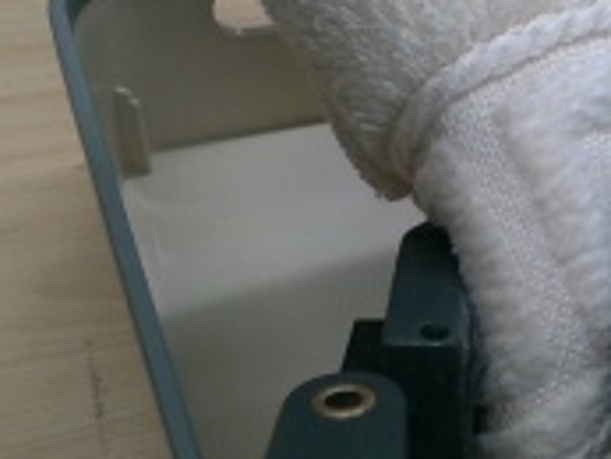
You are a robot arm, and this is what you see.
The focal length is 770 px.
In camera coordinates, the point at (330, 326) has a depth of 11.0 in.
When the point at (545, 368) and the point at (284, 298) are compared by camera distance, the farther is the point at (284, 298).
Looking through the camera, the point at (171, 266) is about 11.5 in away.
